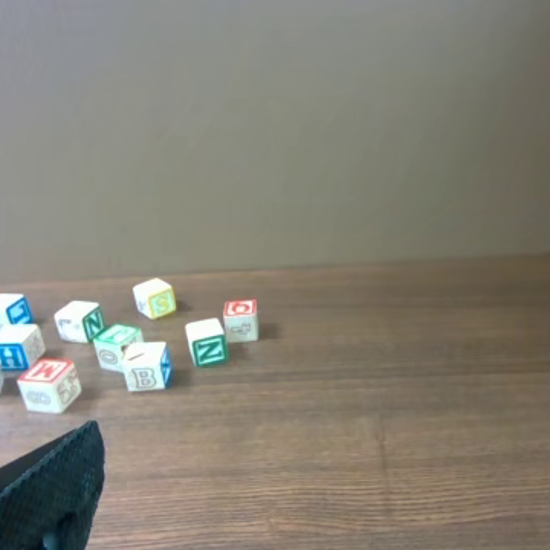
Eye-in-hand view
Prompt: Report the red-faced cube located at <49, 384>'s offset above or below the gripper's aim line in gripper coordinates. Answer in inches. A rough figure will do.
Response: down 6 in

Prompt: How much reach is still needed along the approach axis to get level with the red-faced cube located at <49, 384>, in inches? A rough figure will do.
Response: roughly 9 in

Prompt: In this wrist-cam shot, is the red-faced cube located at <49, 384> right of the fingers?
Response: no

